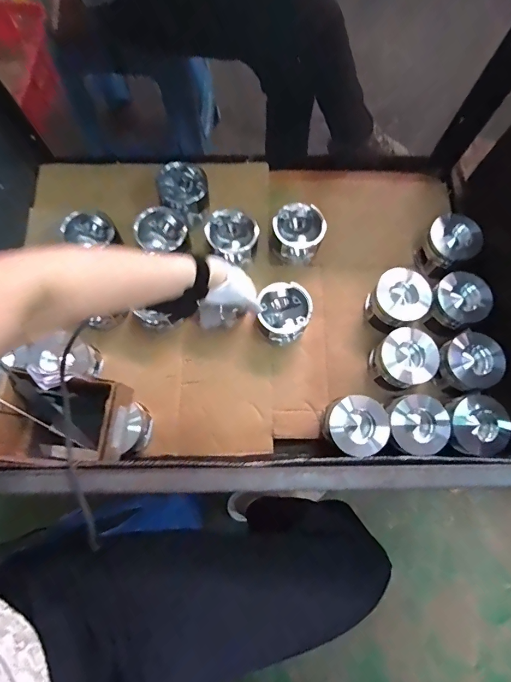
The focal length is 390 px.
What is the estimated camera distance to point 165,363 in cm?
87.0

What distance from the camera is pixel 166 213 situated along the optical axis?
85.9 cm

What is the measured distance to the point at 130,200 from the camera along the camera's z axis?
103.3 cm

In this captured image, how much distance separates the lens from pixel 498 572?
959 mm

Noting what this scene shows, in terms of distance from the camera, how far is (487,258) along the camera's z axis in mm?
893

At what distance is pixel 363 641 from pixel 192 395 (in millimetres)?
714

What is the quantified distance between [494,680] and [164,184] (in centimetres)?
137.9

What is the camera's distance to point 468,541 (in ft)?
3.302

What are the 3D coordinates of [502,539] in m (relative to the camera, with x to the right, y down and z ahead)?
(0.646, 0.519, 1.010)

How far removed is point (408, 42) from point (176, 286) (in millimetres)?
1322

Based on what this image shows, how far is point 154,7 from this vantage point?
2.376ft

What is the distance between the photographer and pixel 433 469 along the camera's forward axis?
355 mm

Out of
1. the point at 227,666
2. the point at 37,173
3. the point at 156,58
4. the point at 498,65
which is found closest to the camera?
the point at 227,666

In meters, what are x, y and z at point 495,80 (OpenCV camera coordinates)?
(0.480, -0.520, 0.772)

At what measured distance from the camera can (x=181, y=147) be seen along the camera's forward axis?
3.550ft

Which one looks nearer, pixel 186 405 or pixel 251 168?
pixel 186 405

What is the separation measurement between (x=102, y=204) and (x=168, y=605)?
938 mm

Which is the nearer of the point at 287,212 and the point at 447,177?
the point at 287,212

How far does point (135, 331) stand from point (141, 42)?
0.614 m

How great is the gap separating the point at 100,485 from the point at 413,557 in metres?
0.923

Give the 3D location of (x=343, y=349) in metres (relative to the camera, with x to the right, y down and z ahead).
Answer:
(0.199, 0.019, 0.877)

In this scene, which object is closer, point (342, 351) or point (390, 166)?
point (342, 351)

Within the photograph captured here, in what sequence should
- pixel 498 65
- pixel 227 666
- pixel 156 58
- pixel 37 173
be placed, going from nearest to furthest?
pixel 227 666
pixel 498 65
pixel 156 58
pixel 37 173
